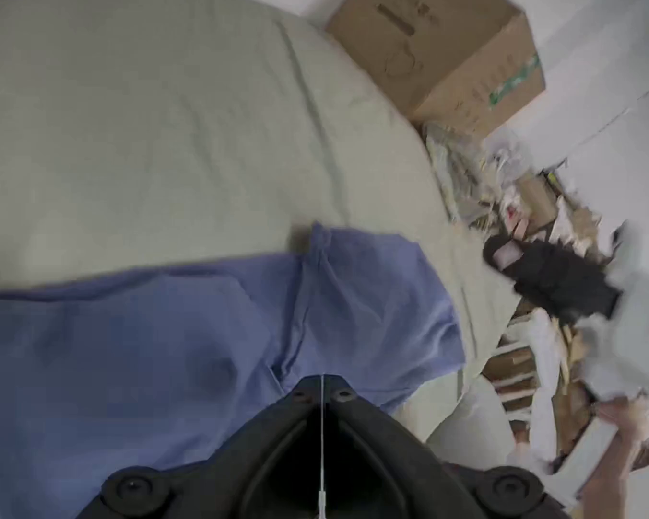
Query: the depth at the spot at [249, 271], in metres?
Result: The depth is 0.214 m.
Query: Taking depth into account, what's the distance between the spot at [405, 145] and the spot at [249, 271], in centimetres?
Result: About 53.9 cm, straight-line.
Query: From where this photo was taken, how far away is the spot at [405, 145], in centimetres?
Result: I'd estimate 59.7 cm.
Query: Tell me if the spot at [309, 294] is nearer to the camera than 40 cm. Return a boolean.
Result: True
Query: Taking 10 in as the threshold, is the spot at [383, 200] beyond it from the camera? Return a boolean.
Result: True
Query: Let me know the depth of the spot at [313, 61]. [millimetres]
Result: Depth: 553 mm.
